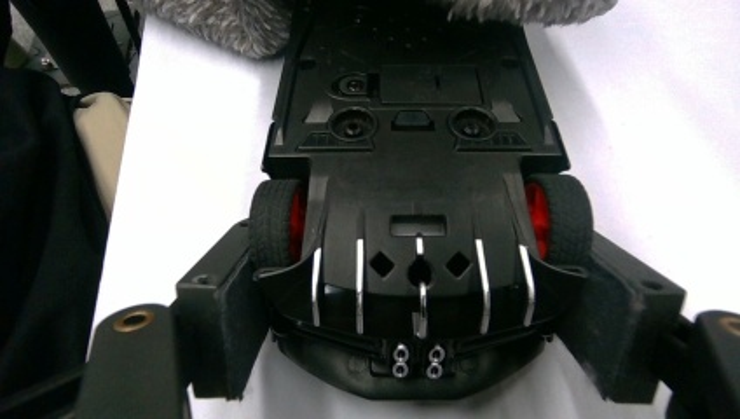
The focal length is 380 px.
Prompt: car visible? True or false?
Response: True.

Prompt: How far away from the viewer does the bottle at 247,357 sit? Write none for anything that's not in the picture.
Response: none

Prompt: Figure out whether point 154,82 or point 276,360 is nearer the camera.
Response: Point 276,360.

